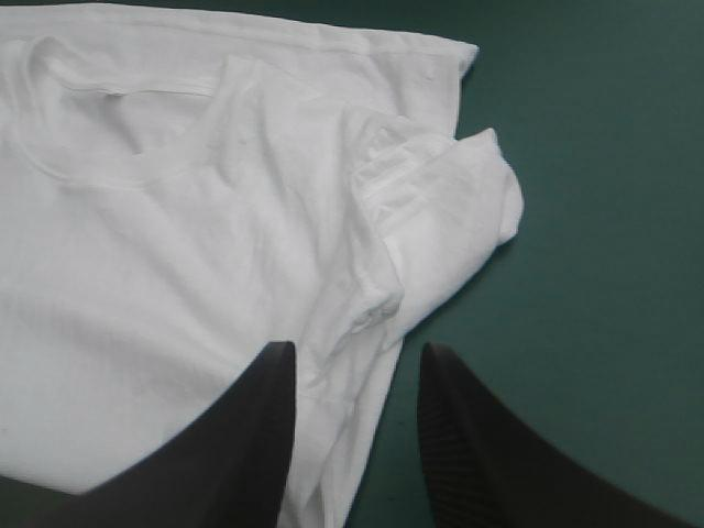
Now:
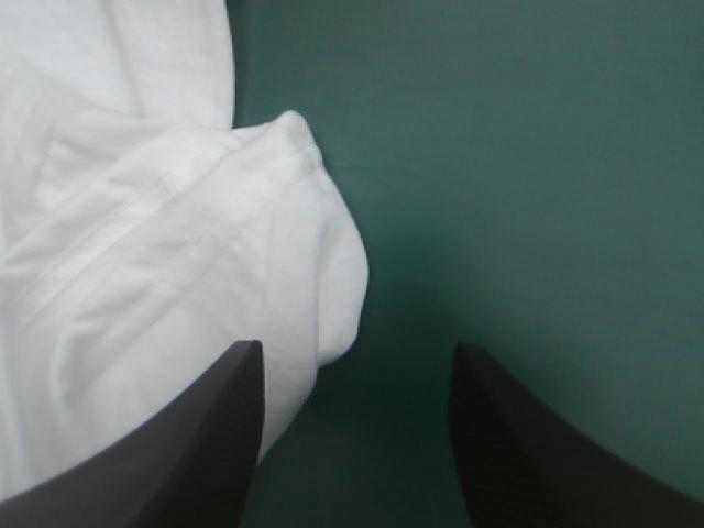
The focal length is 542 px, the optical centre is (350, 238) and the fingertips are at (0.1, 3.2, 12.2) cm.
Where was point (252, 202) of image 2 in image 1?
[474, 159]
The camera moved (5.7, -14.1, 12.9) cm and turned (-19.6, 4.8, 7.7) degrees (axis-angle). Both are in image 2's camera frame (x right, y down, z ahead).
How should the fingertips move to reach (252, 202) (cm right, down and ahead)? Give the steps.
Match in image 1: (474, 159)
Lens distortion: small
Without the rotation = (474, 159) rotated by (19.6, -4.8, -7.7) degrees = (413, -61)
Parallax in y = -61 - 202 = -263 px
Pixels from centre = -61 - 238 = -299 px
Depth = (focal length × move down - pixels from centre × move ahead) / parallax = (542 × (-14.1) - (-299) × 12.9) / (-263) = (-7642.2 - (-3857.1)) / (-263) = -3785.1 / (-263) = 14.4 cm
Right of the camera = (x - centre x) × depth / focal length = (252 - 350) × 14.4 / 542 = -2.6 cm
Down from the camera = (y - centre y) × depth / focal length = (202 - 238) × 14.4 / 542 = -1.0 cm
Offset = (right, down, depth) - fingertips = (-2.6, -1.0, 14.4) - (0.1, 3.2, 12.2) = (-2.7, -4.2, 2.2) cm
If I closed now, would that point be between the fingertips? no
